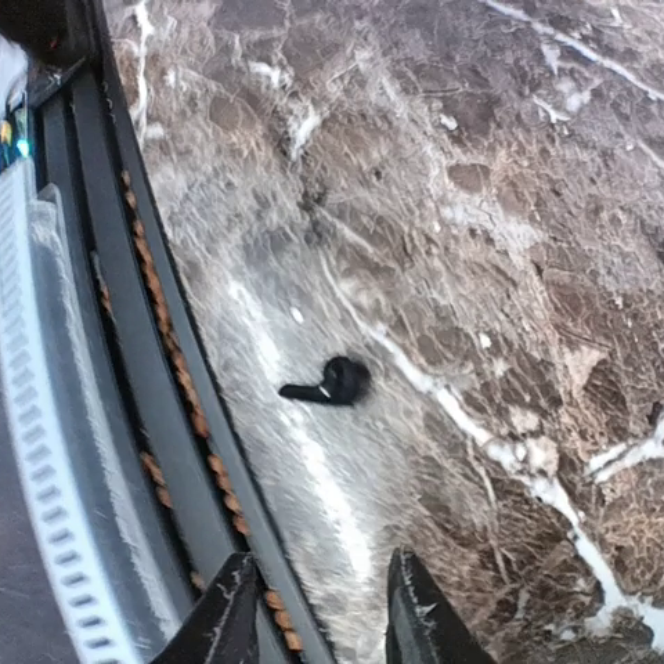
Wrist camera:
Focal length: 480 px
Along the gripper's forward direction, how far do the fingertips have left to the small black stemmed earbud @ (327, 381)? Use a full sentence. In the pointing direction, the distance still to close between the jaws and the small black stemmed earbud @ (327, 381) is 8.1 centimetres.
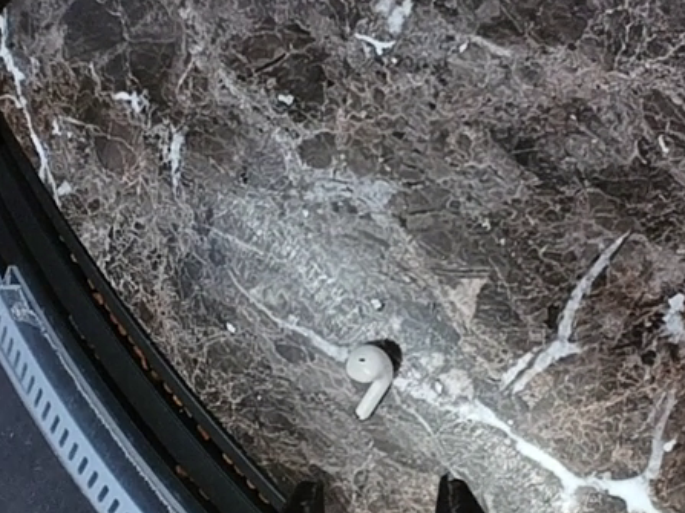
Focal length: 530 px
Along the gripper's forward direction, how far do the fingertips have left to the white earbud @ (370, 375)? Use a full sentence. In the pointing direction, the distance still to close between the jaws and the white earbud @ (370, 375) is 9.2 centimetres.
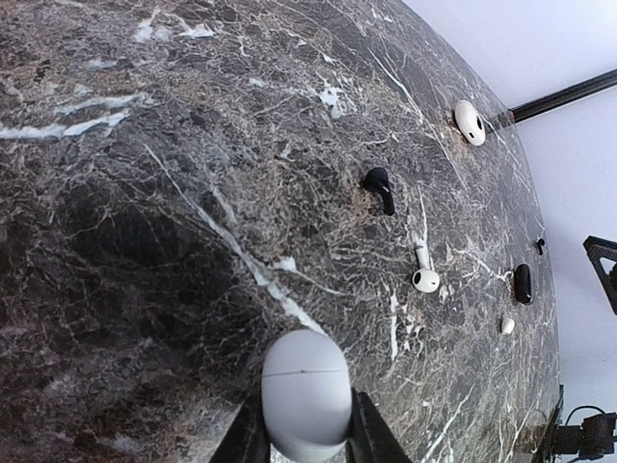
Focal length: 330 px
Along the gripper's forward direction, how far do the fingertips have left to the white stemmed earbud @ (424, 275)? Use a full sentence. In the pointing direction, the distance still to close between the jaws and the white stemmed earbud @ (424, 275) is 10.9 centimetres.
